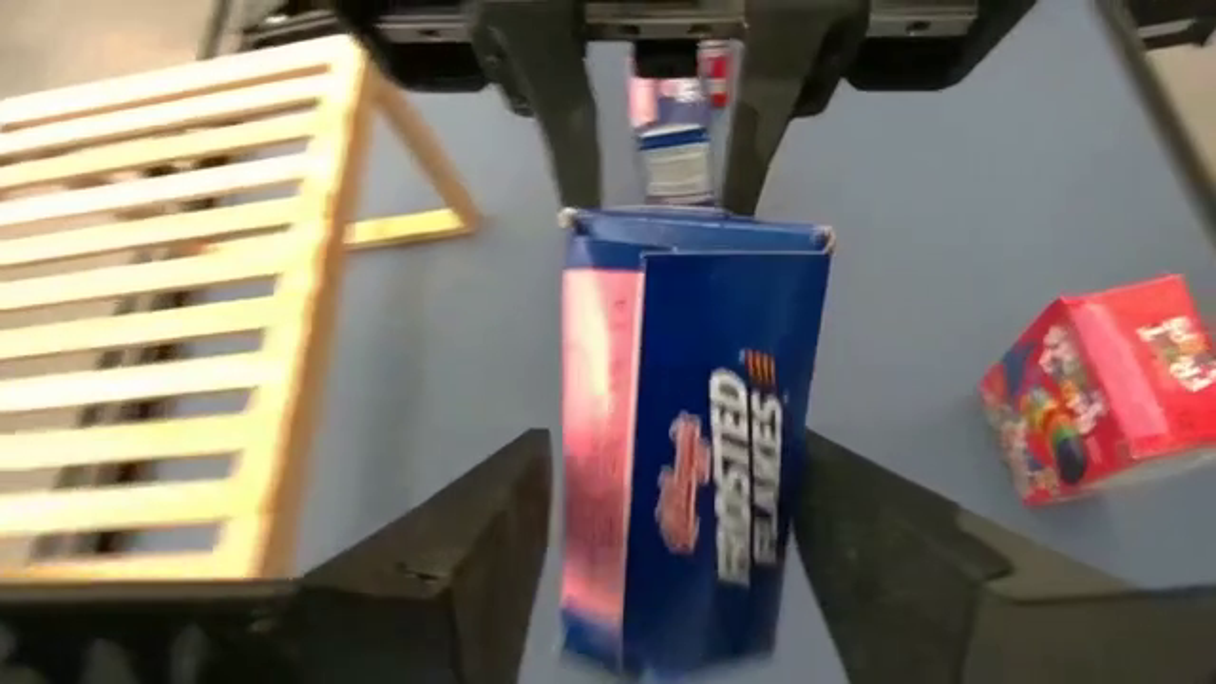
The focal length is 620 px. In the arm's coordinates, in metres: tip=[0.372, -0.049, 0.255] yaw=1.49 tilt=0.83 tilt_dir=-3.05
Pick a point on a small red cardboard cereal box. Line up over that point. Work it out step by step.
Small red cardboard cereal box: pixel (1099, 388)
Spot straight below the gripper: (670, 455)
Offset right in the image ≈ 0.157 m
Offset up in the image ≈ 0.061 m
Image right, in the arm's axes = (cos(yaw), sin(yaw)) = (cos(1.49), sin(1.49)) = (0.081, 0.997)
Image up, in the arm's axes = (-sin(yaw), cos(yaw)) = (-0.997, 0.081)
Move = offset right * image right + offset up * image up = 0.157 * (0.081, 0.997) + 0.061 * (-0.997, 0.081) = (-0.048, 0.161) m
New position = tip + move = (0.372, -0.049) + (-0.048, 0.161) = (0.324, 0.112) m
Length of the move = sqrt((-0.048)^2 + 0.161^2) = 0.168 m
Lined up before the move (within 0.02 m)? 0.168 >= 0.02, so no
